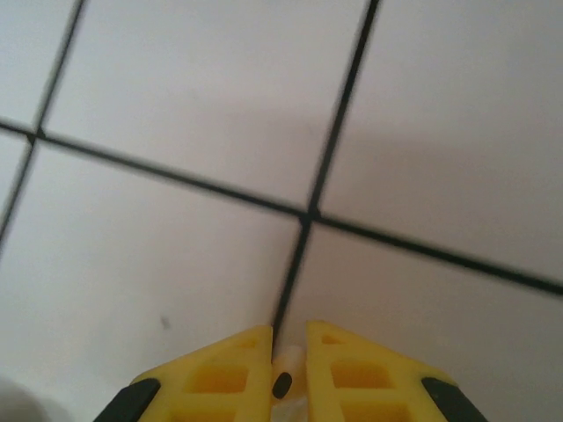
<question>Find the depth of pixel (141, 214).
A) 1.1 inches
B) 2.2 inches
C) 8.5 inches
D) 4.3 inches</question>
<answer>D</answer>
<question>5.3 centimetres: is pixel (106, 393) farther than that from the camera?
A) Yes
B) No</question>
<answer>A</answer>
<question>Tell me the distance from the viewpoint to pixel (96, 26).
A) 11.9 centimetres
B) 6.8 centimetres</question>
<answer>A</answer>
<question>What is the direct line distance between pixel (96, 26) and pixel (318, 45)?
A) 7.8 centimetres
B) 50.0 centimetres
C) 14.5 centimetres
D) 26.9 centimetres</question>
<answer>A</answer>
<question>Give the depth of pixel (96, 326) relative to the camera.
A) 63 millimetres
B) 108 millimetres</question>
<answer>B</answer>
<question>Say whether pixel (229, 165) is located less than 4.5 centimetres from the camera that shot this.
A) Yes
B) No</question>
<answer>B</answer>
